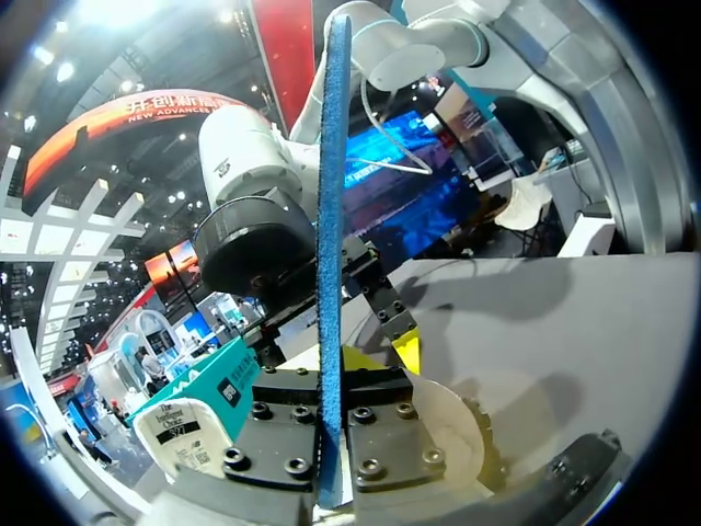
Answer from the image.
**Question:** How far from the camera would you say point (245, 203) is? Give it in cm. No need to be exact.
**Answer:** 12 cm.

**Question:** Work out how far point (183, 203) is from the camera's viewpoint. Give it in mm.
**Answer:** Its depth is about 5430 mm.

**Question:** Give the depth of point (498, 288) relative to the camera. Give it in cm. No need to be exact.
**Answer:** The camera is 30 cm from point (498, 288).

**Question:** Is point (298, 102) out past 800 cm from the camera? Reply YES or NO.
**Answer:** NO.

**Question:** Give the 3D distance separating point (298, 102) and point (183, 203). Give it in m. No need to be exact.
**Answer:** approx 4.23 m

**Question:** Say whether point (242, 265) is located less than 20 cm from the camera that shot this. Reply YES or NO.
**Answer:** YES.

